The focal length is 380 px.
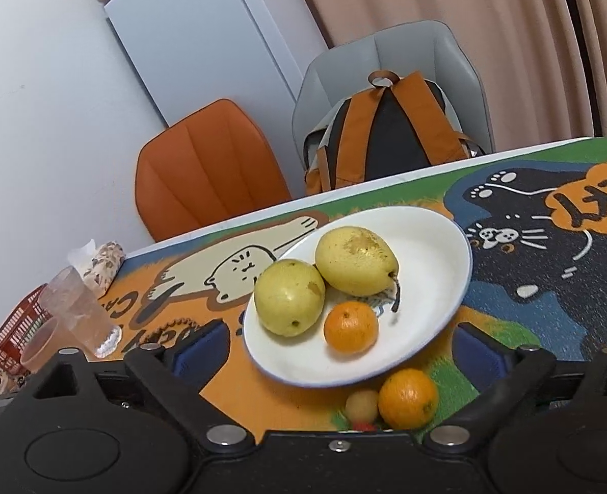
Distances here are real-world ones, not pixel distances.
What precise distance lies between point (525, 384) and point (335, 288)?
282 mm

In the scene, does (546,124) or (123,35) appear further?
(546,124)

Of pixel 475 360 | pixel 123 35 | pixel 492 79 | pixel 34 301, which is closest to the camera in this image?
pixel 475 360

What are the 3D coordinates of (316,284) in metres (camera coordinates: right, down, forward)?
(0.011, 0.032, 0.323)

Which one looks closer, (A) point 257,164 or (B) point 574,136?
(A) point 257,164

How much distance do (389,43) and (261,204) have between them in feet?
2.022

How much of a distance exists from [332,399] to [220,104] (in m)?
1.043

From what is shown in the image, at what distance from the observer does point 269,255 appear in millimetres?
499

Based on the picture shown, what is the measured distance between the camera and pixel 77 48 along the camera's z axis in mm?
965

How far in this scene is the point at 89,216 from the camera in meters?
0.989

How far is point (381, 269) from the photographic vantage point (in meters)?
0.303

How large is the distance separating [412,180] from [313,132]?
43.9 cm

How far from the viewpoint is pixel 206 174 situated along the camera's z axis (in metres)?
1.183

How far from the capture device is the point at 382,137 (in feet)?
2.356

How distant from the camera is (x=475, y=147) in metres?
0.655

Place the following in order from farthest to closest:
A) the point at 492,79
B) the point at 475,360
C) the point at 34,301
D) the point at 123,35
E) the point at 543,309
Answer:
the point at 492,79 > the point at 123,35 > the point at 34,301 > the point at 543,309 > the point at 475,360

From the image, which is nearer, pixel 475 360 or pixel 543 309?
pixel 475 360

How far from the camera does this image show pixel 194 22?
100.1 centimetres

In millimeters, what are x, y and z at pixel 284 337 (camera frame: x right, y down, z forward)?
(-18, 81, 336)

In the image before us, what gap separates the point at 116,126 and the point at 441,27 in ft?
3.313

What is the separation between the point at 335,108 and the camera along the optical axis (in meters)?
0.841

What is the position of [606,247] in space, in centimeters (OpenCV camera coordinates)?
(25.2, 0.3, 24.4)
